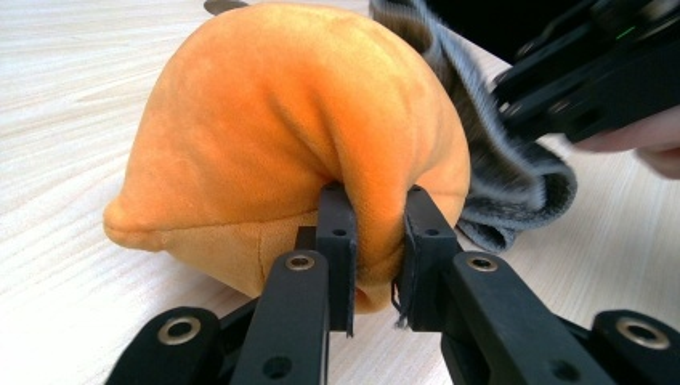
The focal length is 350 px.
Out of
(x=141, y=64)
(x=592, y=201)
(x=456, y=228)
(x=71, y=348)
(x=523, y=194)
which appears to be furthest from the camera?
(x=592, y=201)

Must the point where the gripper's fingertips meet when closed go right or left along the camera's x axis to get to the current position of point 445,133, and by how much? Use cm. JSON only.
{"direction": "right", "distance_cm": 2.2}

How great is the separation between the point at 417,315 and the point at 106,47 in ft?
0.969

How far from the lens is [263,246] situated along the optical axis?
9.8 cm

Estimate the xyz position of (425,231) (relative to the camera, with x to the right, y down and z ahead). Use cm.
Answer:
(1.9, 0.9, 7.9)

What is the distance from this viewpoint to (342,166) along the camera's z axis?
8.8 cm

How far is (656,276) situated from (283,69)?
0.285 meters

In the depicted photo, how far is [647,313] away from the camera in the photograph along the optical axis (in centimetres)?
21.2

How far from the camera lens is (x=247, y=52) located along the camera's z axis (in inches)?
4.00

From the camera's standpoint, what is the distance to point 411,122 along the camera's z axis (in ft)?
0.280

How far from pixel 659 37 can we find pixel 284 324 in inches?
6.89

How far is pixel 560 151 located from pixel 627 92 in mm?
191

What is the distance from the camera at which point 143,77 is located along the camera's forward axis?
24.4 centimetres

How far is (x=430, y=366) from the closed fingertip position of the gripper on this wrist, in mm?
91

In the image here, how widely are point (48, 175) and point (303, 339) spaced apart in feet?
0.630

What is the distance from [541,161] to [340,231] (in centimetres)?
14.0

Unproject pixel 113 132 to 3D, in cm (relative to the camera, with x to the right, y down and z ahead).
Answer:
(-13.5, -3.6, 20.5)

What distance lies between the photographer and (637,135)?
0.160 m

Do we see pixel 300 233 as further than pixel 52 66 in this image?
No

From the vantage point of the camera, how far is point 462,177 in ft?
0.417

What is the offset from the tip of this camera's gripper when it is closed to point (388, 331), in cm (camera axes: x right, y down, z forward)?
(1.4, 5.9, 5.2)

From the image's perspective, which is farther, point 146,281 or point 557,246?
point 557,246

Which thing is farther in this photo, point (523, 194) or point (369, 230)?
point (523, 194)

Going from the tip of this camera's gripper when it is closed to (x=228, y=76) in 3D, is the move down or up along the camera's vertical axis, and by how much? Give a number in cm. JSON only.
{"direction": "up", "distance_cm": 4.2}

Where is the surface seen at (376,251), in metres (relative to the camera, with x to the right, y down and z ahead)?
(0.009, 0.015, 0.088)

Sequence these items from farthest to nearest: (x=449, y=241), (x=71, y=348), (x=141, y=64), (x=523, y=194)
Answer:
(x=141, y=64)
(x=523, y=194)
(x=71, y=348)
(x=449, y=241)

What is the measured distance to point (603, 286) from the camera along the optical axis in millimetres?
218
